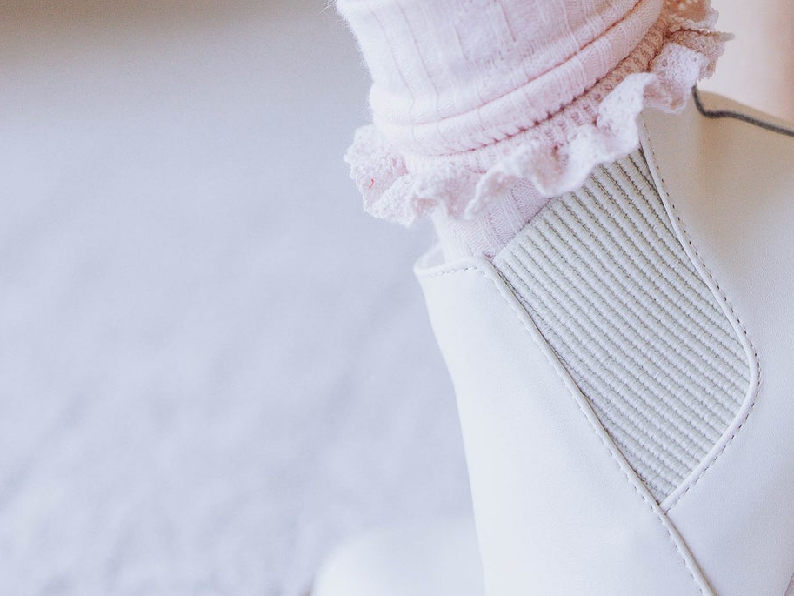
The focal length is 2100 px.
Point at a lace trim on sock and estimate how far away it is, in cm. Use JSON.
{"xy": [563, 131], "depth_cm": 37.2}
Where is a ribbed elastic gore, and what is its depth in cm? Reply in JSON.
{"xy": [631, 319], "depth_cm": 38.8}
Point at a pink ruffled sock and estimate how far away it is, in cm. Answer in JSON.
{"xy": [524, 71], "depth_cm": 36.8}
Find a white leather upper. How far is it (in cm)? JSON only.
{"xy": [637, 560], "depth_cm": 38.7}
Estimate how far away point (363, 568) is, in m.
0.477
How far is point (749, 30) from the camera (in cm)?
49.7
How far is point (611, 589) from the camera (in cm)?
38.7
